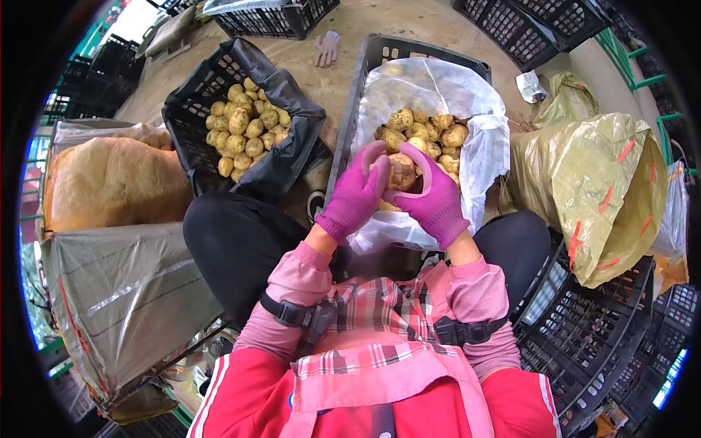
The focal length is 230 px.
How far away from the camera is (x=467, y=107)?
1.454 feet

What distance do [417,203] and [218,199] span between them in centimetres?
28.8

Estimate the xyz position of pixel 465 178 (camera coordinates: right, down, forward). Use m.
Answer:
(0.254, -0.139, 0.489)

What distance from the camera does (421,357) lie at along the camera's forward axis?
0.766 feet

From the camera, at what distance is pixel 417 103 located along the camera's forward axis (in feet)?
1.560

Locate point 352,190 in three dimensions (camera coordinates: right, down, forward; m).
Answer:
(-0.010, -0.062, 0.302)

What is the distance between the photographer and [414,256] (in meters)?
0.708

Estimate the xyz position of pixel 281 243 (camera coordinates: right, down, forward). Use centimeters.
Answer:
(-13.2, 1.2, 35.7)

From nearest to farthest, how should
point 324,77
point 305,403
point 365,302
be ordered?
1. point 305,403
2. point 365,302
3. point 324,77

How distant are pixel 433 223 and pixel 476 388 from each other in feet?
0.705

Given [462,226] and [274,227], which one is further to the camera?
[274,227]

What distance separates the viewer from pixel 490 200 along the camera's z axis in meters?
0.707

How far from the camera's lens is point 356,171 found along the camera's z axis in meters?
0.309

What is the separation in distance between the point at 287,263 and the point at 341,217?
0.101 metres

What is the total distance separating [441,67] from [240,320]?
705mm

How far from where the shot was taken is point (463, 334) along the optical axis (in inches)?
11.99

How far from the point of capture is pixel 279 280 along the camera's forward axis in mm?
300

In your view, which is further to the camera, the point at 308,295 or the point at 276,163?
the point at 276,163

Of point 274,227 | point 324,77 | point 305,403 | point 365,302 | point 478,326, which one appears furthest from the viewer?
point 324,77

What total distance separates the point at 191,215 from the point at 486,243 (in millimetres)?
484

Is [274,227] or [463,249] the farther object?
[274,227]

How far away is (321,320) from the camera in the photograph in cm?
31.4

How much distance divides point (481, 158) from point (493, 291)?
1.019 ft
